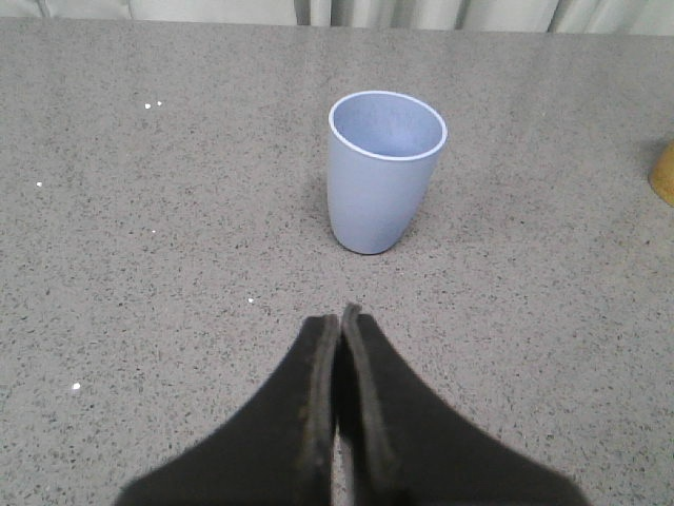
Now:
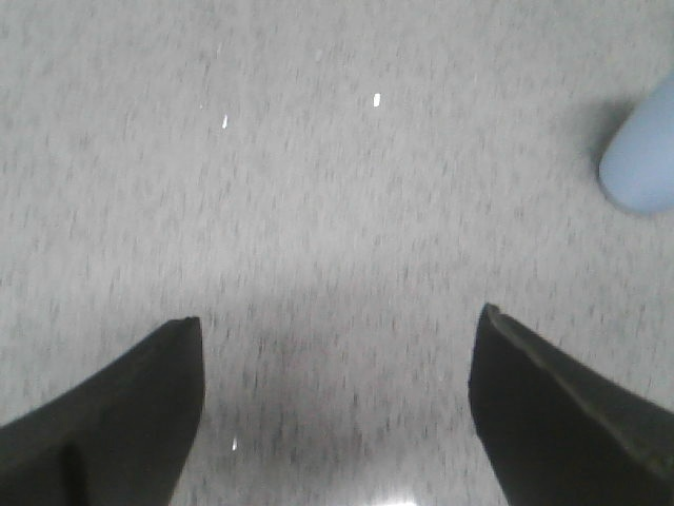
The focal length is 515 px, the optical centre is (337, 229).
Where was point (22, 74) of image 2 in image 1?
[152, 152]
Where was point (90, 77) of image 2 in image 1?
[198, 157]
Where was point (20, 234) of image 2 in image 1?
[137, 243]
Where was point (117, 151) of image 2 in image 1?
[211, 199]
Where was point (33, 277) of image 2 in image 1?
[142, 269]
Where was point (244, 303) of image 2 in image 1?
[294, 300]
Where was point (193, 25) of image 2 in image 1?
[272, 132]
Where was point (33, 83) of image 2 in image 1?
[159, 157]
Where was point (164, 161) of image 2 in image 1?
[243, 208]
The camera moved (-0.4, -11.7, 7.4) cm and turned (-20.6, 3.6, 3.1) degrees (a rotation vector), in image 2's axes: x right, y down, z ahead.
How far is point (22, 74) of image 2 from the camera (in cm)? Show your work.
In image 1: (152, 152)
Lens distortion: small
Corrected for the turn = (152, 152) rotated by (20.6, -3.6, -3.1) degrees = (77, -49)
Disparity in y = -49 − 74 = -123 px
Pixels from centre = -49 − 229 = -278 px
Depth = (focal length × move down − pixels from centre × move ahead) / disparity = (515 × (-11.7) − (-278) × 7.4) / (-123) = (-6025.5 − (-2057.2)) / (-123) = -3968.3 / (-123) = 32.3 cm
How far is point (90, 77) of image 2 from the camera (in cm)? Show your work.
In image 1: (198, 157)
Lens distortion: small
Corrected for the turn = (198, 157) rotated by (20.6, -3.6, -3.1) degrees = (132, -45)
Disparity in y = -45 − 77 = -122 px
Pixels from centre = -45 − 229 = -274 px
Depth = (focal length × move down − pixels from centre × move ahead) / disparity = (515 × (-11.7) − (-274) × 7.4) / (-122) = (-6025.5 − (-2027.6)) / (-122) = -3997.9 / (-122) = 32.8 cm
